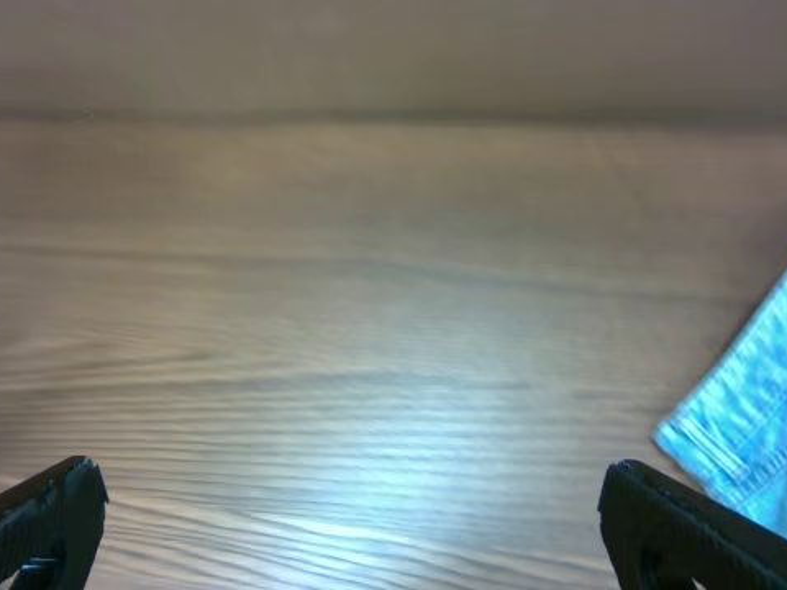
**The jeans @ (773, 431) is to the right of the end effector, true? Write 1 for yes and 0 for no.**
1

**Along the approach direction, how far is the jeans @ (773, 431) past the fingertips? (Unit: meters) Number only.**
0.198

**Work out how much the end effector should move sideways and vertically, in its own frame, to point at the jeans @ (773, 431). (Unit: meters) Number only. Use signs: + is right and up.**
(0.267, -0.148)

